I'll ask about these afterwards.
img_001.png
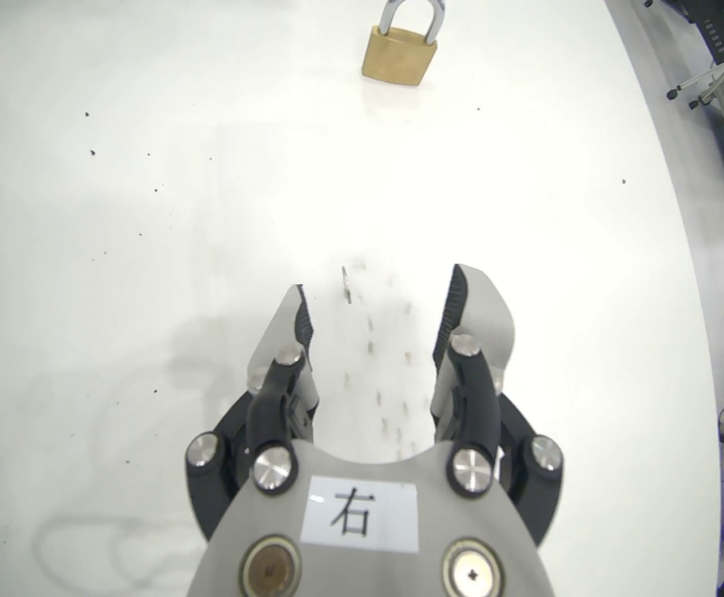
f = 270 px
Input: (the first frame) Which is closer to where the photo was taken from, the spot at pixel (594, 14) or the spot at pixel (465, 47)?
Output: spot at pixel (465, 47)
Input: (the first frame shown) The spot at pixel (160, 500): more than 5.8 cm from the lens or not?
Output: Yes.
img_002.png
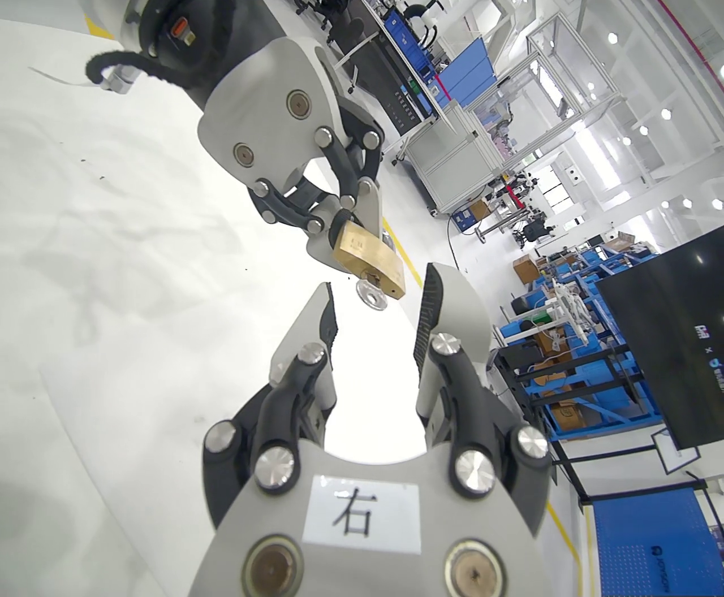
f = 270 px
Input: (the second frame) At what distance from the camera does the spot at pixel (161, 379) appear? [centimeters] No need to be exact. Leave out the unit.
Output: 22
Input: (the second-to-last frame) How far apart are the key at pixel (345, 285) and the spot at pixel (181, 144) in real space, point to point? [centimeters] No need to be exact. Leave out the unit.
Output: 14
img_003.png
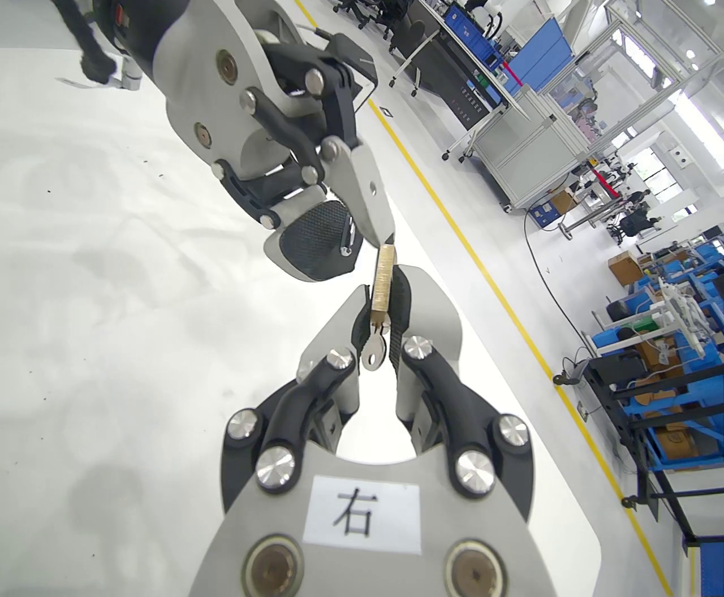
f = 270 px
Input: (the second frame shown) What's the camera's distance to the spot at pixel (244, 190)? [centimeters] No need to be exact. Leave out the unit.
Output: 37
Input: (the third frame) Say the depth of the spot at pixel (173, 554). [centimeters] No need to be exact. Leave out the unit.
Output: 17
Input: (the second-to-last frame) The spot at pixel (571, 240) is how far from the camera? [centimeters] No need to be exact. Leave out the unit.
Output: 588
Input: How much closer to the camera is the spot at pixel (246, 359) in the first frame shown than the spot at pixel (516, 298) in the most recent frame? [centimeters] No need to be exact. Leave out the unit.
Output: 209
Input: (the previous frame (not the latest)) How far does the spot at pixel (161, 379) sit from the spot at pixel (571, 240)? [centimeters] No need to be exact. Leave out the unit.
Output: 745
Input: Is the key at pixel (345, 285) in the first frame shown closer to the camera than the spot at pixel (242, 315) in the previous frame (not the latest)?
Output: Yes.
